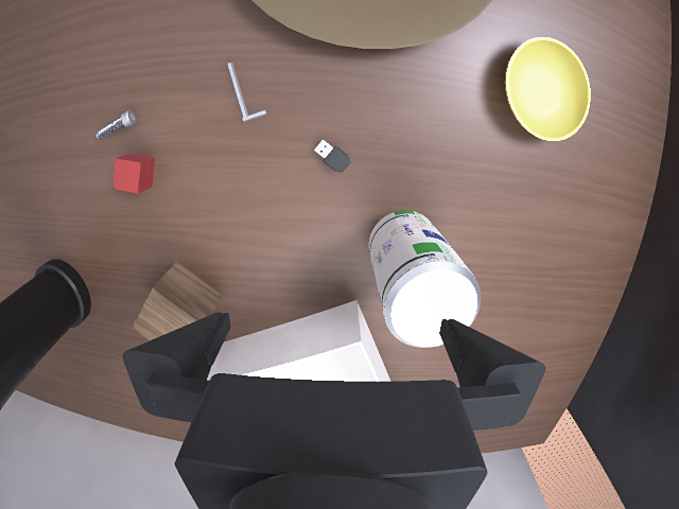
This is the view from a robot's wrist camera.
camera to the can at x=420, y=279 longer than camera to the block at x=175, y=303? Answer: Nope
Estimate how far from the lens the bowl at x=547, y=88 is. (in cm) Digits only. Answer: 26
How far off is the spot at x=46, y=4 from whoever took this picture (cm)? Digits only. Answer: 21
